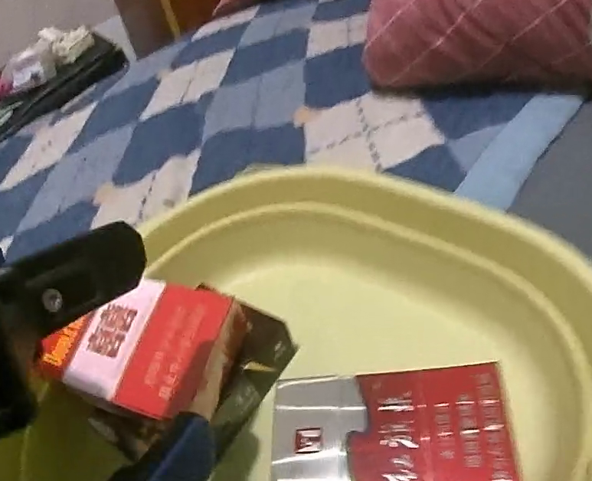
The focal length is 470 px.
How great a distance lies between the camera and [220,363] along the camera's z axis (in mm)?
181

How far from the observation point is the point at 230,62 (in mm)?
565

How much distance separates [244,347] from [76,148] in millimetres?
410

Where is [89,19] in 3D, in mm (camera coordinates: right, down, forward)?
(-843, -844, 1564)

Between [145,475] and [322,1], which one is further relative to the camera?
[322,1]

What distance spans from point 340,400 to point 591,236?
0.544 feet

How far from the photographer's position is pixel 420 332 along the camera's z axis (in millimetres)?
203

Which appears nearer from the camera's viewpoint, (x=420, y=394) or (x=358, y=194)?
(x=420, y=394)

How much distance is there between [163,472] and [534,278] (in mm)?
164

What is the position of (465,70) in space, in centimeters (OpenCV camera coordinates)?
(12.8, -13.8, 34.1)

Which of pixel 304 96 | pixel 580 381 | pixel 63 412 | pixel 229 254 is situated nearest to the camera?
pixel 580 381

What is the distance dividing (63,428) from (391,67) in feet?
1.13

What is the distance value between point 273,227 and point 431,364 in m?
0.11

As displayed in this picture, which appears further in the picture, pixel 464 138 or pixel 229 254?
pixel 464 138

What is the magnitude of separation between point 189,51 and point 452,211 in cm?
57.3

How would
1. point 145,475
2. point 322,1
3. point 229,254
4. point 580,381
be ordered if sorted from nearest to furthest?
1. point 145,475
2. point 580,381
3. point 229,254
4. point 322,1

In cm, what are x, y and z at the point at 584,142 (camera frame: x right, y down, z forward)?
(19.6, -7.4, 28.0)

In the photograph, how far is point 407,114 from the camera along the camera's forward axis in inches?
14.18

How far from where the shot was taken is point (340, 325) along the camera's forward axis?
0.720 ft

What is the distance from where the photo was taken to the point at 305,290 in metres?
0.24

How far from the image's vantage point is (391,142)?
1.097 ft

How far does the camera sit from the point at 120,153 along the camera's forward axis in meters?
0.45

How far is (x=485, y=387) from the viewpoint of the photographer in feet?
0.52
